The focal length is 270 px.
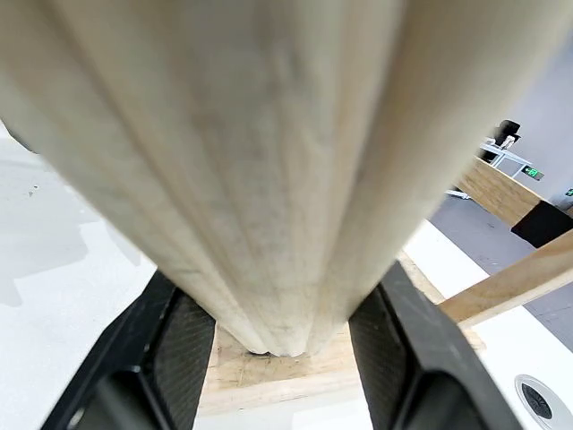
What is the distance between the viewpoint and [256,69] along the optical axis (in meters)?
0.030

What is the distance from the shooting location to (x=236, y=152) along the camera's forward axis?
0.119ft

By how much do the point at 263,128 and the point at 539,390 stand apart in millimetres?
333

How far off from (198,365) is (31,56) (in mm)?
69

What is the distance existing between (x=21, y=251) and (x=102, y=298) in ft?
0.222

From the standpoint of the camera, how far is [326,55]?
0.095 feet

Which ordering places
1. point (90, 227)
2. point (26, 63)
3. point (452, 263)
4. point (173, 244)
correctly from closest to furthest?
1. point (26, 63)
2. point (173, 244)
3. point (90, 227)
4. point (452, 263)

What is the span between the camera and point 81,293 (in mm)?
174

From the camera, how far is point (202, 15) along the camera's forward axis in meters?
0.028

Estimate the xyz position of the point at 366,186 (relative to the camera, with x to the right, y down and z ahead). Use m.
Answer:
(0.013, -0.007, 0.042)

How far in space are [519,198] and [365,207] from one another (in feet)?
0.641

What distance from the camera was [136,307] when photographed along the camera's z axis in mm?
62

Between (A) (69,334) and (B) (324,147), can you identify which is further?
(A) (69,334)

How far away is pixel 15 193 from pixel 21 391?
0.555ft

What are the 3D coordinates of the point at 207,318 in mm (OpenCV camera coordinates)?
(-21, 24, 76)

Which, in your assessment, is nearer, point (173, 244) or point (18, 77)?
point (18, 77)

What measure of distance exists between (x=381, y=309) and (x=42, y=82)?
2.64 inches

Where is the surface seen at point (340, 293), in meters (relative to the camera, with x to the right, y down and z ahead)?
(0.013, 0.014, 0.064)

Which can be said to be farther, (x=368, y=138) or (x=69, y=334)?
(x=69, y=334)

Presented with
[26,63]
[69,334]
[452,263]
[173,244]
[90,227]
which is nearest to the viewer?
[26,63]

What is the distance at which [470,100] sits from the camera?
0.033 m

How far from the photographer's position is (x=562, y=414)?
0.217m

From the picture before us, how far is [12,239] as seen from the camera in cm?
18.7
